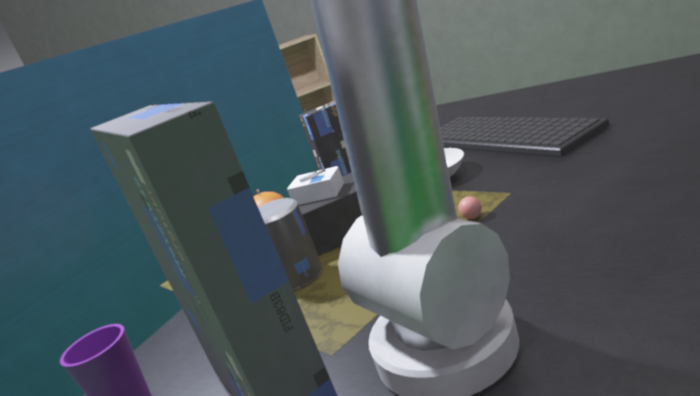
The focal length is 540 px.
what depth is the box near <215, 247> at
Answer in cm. 37.9 cm
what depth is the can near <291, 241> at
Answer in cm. 70.2 cm
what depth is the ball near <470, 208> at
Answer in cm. 73.3 cm
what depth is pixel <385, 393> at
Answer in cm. 48.8 cm
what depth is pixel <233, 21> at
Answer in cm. 143.8 cm
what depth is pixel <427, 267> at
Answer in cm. 40.9 cm
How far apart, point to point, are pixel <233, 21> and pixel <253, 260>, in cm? 119.0 cm
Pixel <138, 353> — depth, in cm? 70.8 cm
